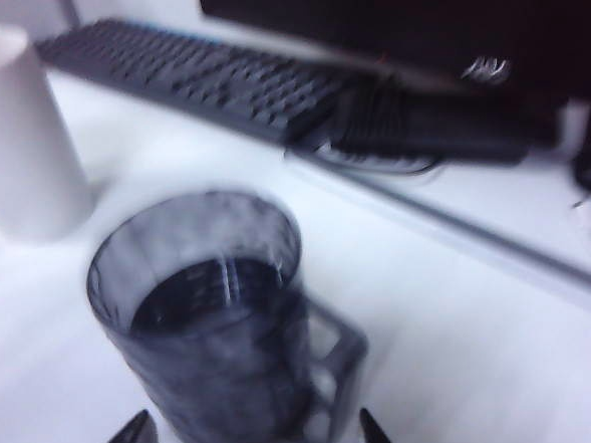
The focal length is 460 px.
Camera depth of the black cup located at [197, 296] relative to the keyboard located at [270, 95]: closer.
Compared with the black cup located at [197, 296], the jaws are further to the right in the image.
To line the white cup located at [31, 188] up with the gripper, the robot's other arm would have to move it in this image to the right.
